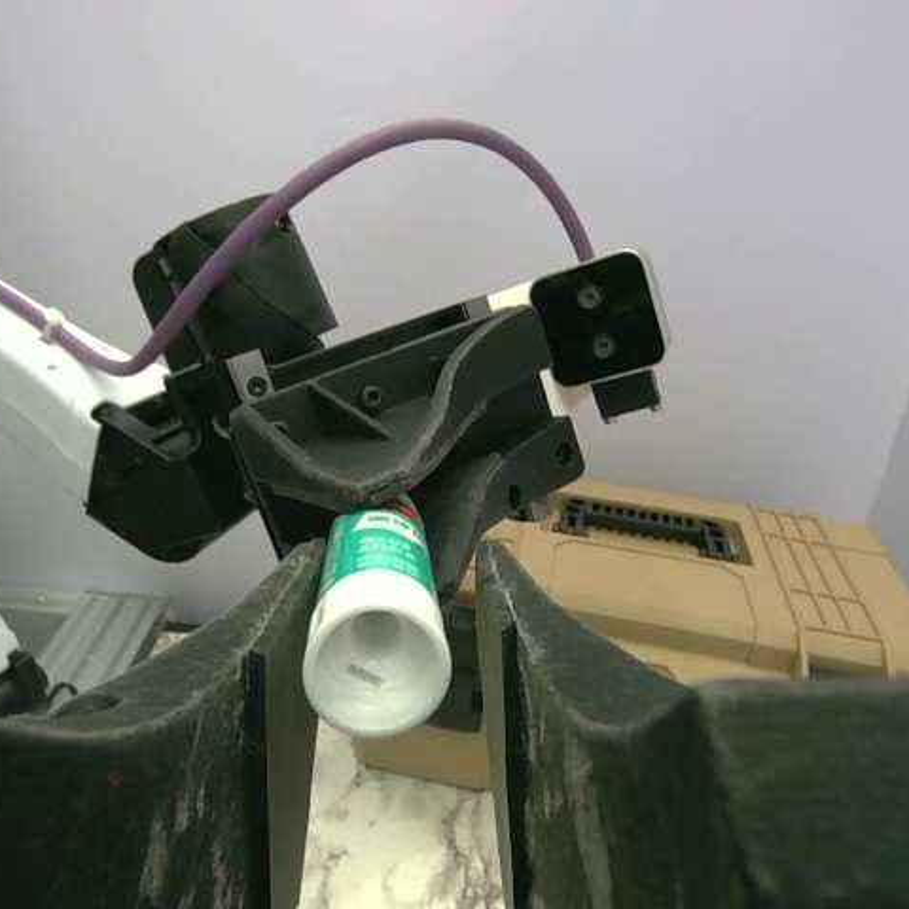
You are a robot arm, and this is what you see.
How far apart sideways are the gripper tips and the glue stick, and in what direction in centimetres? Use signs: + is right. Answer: -0.2
